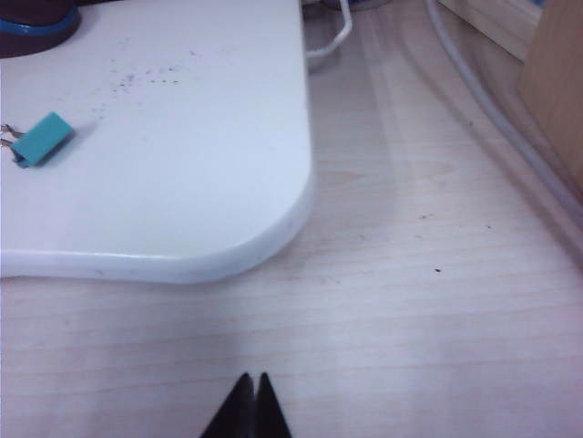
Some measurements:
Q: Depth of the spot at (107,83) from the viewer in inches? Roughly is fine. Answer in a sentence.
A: The distance from the camera to the spot at (107,83) is 9 inches.
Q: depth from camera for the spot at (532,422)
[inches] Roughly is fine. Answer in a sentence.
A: The range from the camera to the spot at (532,422) is 6 inches.
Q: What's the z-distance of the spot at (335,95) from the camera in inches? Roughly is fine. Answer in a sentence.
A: The scene depth at the spot at (335,95) is 12 inches.
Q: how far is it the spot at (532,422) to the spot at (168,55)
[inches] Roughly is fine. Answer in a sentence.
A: In the real scene, the spot at (532,422) and the spot at (168,55) are separated by 10 inches, point to point.
